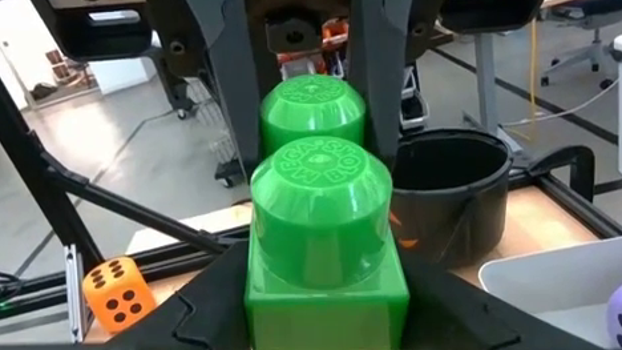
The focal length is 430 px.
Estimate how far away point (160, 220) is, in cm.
67.9
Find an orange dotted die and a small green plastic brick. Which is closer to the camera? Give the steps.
Orange dotted die: pixel (118, 294), depth ≈ 61.1 cm
Small green plastic brick: pixel (324, 296), depth ≈ 8.0 cm
Comparison: 8.0 < 61.1
Answer: small green plastic brick
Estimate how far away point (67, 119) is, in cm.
522.8
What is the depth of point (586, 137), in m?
2.264
